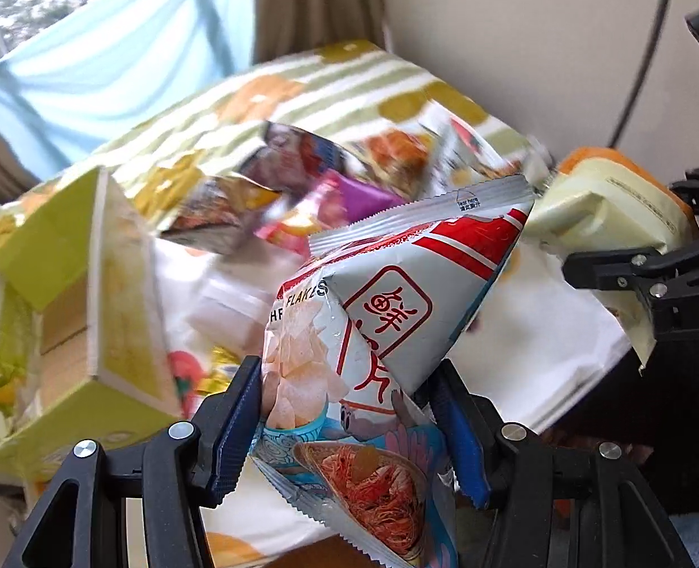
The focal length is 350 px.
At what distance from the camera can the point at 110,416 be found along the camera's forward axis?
20.1cm

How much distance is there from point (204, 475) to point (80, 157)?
164.6cm

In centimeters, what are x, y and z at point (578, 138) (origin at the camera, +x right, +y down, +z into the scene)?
(52.9, -33.4, 62.1)

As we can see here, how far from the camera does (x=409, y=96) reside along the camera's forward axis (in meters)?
0.794

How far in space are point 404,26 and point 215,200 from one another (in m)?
1.125

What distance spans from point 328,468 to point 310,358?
2.8 centimetres

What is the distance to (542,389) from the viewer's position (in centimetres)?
23.8

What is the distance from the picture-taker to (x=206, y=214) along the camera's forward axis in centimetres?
31.6

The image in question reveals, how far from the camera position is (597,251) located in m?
0.129

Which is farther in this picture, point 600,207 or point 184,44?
point 184,44

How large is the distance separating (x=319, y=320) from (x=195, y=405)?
255 mm

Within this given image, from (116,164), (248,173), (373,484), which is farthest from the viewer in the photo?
(116,164)

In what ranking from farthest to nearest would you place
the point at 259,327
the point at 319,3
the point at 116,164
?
the point at 319,3 > the point at 116,164 > the point at 259,327

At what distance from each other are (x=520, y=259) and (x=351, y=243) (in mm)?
261

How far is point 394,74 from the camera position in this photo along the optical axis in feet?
2.862

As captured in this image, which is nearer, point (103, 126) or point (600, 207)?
point (600, 207)

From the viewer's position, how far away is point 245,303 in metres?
0.291

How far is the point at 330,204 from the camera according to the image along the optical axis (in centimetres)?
31.3

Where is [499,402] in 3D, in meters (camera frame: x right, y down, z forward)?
(0.118, 0.094, 0.244)

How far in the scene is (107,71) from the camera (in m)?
0.930

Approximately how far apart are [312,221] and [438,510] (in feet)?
0.875

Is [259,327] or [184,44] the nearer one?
[259,327]

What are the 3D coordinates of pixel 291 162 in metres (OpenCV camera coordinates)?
(-0.062, -0.129, 0.351)
